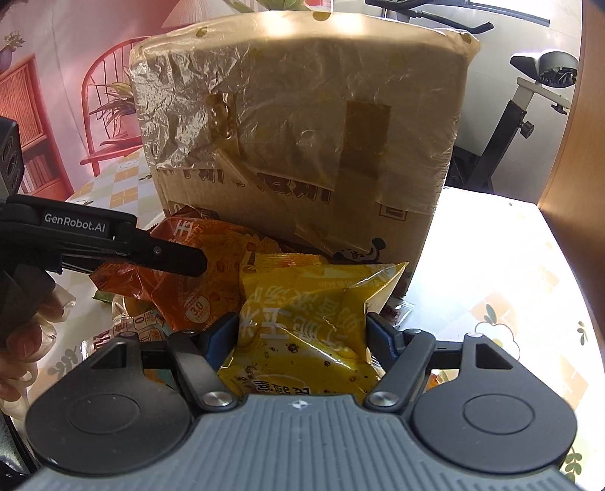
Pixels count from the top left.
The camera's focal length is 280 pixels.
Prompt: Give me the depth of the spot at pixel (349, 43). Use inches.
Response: About 5.1 inches.

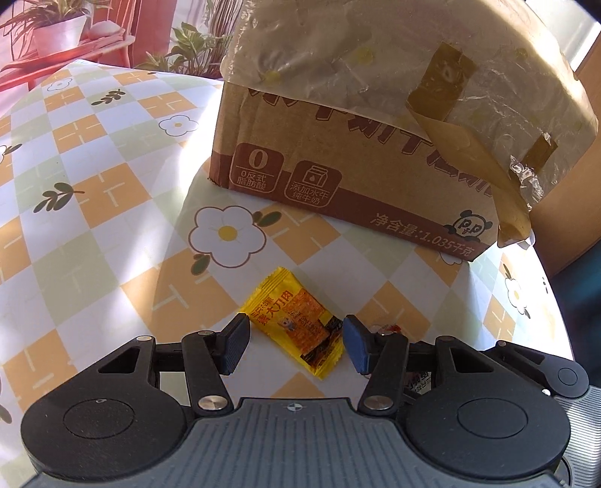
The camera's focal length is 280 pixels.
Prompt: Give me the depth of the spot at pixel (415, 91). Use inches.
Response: About 5.3 inches.

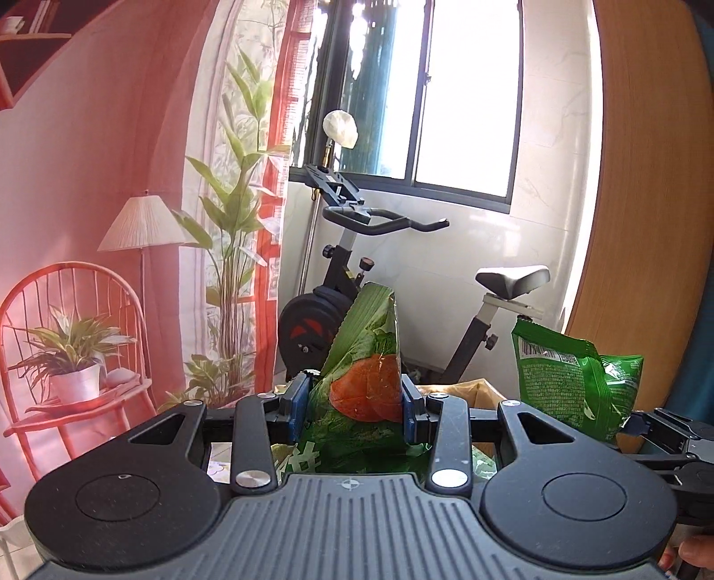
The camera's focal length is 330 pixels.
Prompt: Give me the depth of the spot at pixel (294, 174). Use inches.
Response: About 57.1 inches.

